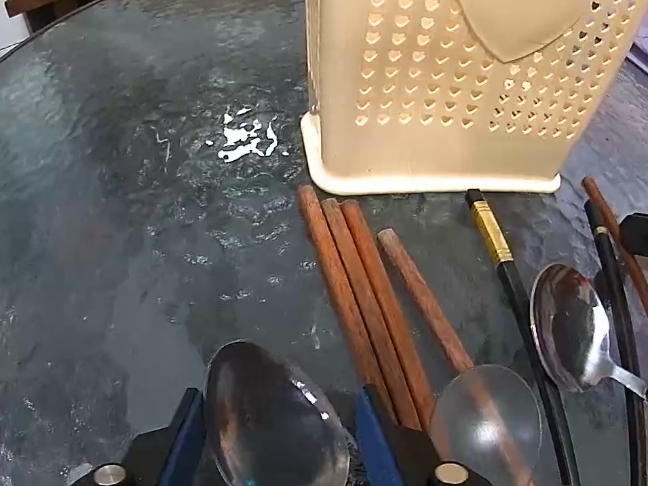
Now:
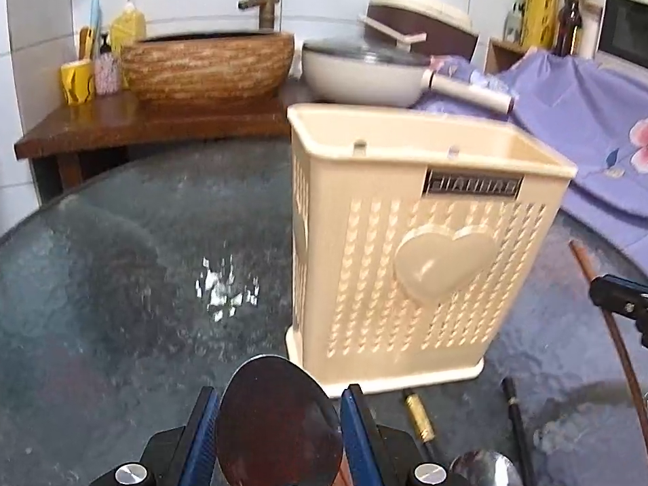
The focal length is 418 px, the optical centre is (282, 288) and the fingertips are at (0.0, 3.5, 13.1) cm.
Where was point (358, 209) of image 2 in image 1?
out of view
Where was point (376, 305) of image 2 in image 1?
[428, 44]
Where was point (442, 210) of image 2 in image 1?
out of view
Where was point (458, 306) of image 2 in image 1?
[540, 74]
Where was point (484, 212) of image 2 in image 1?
out of view
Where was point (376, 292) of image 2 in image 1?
[428, 21]
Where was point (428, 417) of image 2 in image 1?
[502, 230]
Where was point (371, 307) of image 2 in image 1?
[421, 45]
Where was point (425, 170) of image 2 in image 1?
out of view
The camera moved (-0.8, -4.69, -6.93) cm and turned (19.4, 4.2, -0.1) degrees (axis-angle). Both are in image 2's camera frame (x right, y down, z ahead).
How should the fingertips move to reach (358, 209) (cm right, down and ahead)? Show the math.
In image 1: out of view, so can't triangulate
Estimated depth: about 17.0 cm
Right of the camera = (x - centre x) * depth / focal length = (358 - 282) * 17.0 / 418 = 3.1 cm
Down from the camera = (y - centre y) * depth / focal length = (209 - 288) * 17.0 / 418 = -3.2 cm
From the fingertips = (right, down, depth) - fingertips = (3.1, -3.2, 17.0) - (0.0, 3.5, 13.1) = (3.1, -6.7, 3.9) cm
Between the fingers? no
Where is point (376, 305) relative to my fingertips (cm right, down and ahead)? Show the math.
In image 1: (428, 44)
Lens distortion: too large to triangulate
Estimated depth: about 20.8 cm
Right of the camera = (x - centre x) * depth / focal length = (376 - 282) * 20.8 / 418 = 4.7 cm
Down from the camera = (y - centre y) * depth / focal length = (305 - 288) * 20.8 / 418 = 0.8 cm
From the fingertips = (right, down, depth) - fingertips = (4.7, 0.8, 20.8) - (0.0, 3.5, 13.1) = (4.7, -2.7, 7.7) cm
Between the fingers? no
